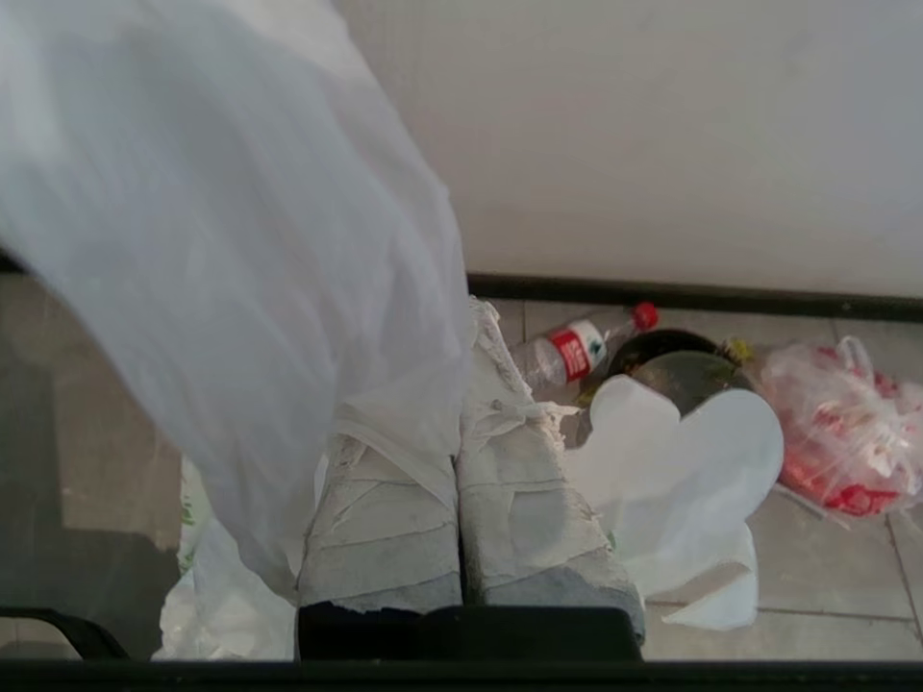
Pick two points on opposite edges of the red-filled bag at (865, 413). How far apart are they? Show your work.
Real size ≈ 18.8 cm
Edge pixels: (846, 338), (891, 509)
Size in the image = sqrt((891 - 846)^2 + (509 - 338)^2) = 177 px
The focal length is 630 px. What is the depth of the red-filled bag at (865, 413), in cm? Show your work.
Distance = focal length * real size / size in the image = 630 * 18.8 / 177 = 66.9 cm
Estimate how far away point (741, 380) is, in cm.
67.9
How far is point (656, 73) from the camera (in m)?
0.493
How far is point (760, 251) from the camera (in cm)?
70.2
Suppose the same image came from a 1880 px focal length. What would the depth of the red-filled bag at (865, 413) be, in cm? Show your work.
Distance = focal length * real size / size in the image = 1880 * 18.8 / 177 = 199.7 cm
